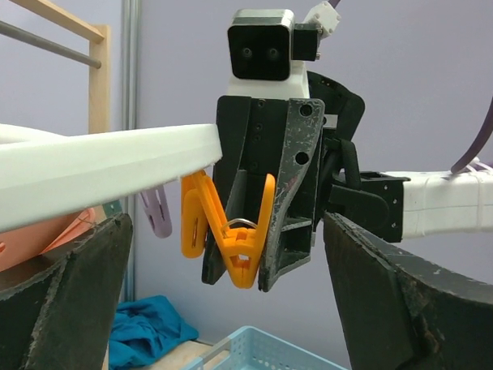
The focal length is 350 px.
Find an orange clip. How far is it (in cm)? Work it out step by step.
Location: (240, 240)
Opposite edges: (181, 227), (267, 232)
Span in the image = sqrt((267 - 181)**2 + (232 - 227)**2) = 86 px
Real span ~ 4.3 cm
Distance from the camera = focal length * real span / span in the image = 350 * 4.3 / 86 = 17.5 cm
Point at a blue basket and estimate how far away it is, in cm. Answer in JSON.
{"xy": [259, 351], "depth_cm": 70.6}
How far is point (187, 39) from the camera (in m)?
0.794
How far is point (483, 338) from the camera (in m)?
0.055
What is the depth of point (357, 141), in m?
0.694
